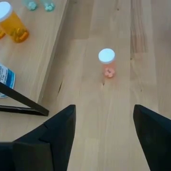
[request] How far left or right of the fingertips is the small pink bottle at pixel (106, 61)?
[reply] Right by 0.016 metres
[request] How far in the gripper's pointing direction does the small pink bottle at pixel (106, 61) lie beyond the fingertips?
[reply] 0.147 metres
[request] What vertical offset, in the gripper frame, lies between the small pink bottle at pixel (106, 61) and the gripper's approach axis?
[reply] Up by 0.009 metres
